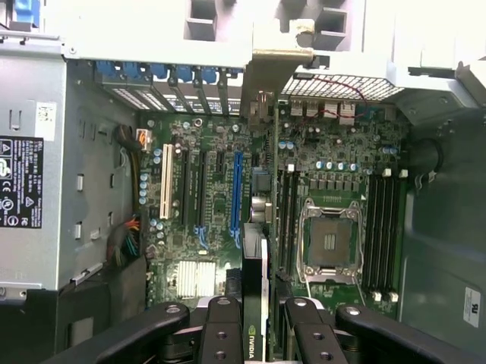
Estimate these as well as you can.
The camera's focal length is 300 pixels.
will need to grip the square processor socket, how wide is it
I need it in cm.
5 centimetres.

